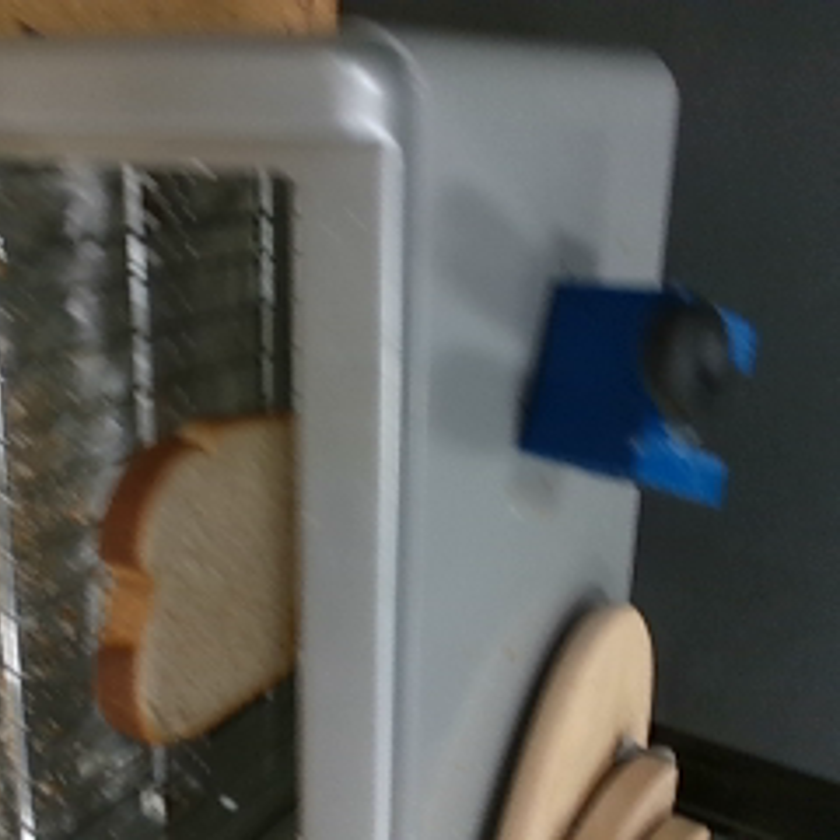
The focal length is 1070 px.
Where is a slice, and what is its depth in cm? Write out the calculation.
Pixel: (201, 519)
Endpoints: (196, 425), (196, 733)
Apparent span = 733 − 425 = 308 px
True span ≈ 10.9 cm
Distance from the camera = focal length × true span / apparent span = 1070 × 10.9 / 308 = 37.9 cm
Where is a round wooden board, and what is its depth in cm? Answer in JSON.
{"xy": [596, 698], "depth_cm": 35.4}
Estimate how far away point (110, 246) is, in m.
0.402
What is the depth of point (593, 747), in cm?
35.8
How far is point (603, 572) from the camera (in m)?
0.392
